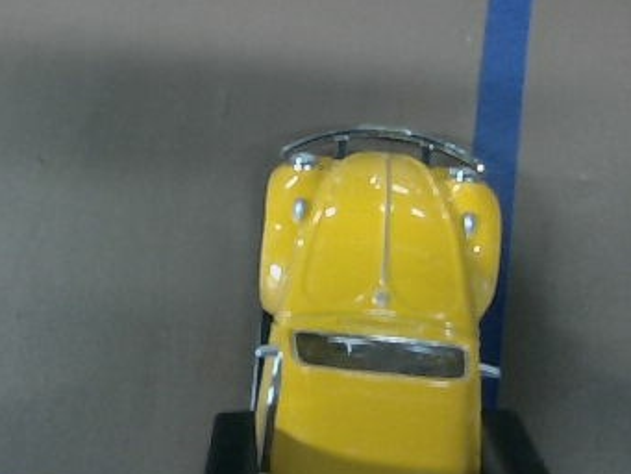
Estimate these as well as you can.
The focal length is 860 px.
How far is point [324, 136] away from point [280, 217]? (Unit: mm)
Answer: They're about 35 millimetres apart.
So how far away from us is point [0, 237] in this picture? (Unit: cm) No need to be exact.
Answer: About 20 centimetres.
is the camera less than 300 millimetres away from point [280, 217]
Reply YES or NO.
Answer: YES
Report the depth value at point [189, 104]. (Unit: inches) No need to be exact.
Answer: 8 inches, roughly.
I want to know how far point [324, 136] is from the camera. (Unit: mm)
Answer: That's 196 millimetres.
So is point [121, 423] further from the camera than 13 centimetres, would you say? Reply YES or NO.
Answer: YES
